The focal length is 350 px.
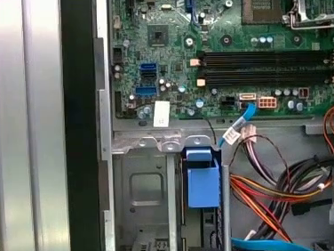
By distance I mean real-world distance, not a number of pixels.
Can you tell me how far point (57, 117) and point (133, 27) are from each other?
0.127m

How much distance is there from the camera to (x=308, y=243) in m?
0.385

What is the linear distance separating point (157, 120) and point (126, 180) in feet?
0.348

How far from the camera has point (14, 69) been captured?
0.388 metres

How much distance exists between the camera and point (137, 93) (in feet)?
1.194

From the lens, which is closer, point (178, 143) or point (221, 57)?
point (178, 143)

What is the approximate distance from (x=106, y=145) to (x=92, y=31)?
70 mm

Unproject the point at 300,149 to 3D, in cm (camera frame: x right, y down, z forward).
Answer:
(14.7, 2.7, 37.9)

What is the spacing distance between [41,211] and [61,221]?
2.5 cm

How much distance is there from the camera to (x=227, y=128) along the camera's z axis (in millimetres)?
377

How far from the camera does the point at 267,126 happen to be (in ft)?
1.236

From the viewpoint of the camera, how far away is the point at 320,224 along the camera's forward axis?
38.5cm

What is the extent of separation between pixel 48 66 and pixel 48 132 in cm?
7.2

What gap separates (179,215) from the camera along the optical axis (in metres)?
0.238

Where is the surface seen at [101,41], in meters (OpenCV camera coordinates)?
(-0.040, -0.052, 0.219)

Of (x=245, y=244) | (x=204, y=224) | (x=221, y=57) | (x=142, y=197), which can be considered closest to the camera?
(x=204, y=224)

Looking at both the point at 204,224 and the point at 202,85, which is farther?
the point at 202,85

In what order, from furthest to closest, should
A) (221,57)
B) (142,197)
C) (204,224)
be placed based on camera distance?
(142,197) > (221,57) > (204,224)

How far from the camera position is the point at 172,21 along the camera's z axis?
14.37 inches

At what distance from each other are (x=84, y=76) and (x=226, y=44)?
0.638ft

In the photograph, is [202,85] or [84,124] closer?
[84,124]

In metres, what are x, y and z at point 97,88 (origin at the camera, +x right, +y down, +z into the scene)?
(-0.042, -0.023, 0.219)

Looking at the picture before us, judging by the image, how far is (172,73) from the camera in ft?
1.201
